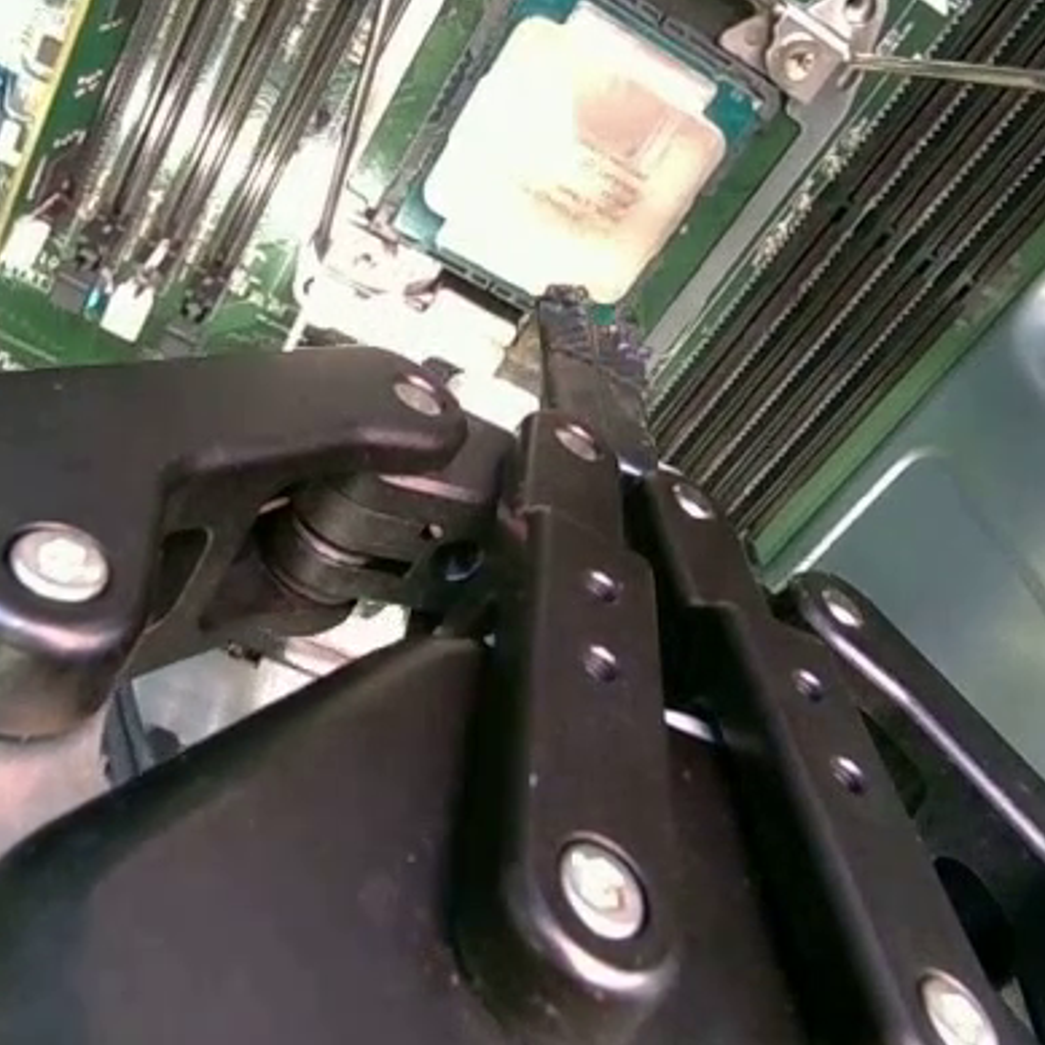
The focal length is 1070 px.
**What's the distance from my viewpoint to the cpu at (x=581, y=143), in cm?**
18.4 centimeters.

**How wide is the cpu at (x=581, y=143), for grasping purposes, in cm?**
4.3 centimeters.

